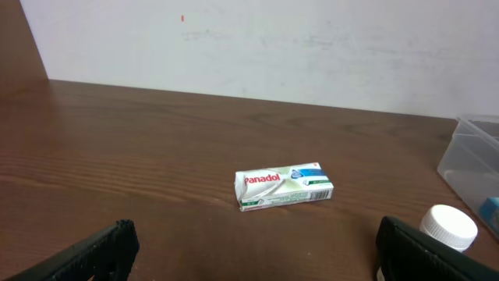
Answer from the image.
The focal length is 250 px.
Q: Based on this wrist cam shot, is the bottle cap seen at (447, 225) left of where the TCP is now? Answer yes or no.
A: No
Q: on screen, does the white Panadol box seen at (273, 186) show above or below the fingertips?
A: Above
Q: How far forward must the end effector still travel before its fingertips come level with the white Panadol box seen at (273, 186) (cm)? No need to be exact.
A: 19 centimeters
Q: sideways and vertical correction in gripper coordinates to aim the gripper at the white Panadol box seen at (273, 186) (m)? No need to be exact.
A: Right 0.03 meters, then down 0.12 meters
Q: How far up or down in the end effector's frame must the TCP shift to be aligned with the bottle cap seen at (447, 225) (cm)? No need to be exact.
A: Down 6 centimeters
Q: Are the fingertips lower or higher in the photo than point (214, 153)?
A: Lower
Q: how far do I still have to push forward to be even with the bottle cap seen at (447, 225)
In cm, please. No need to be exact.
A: 6 centimeters
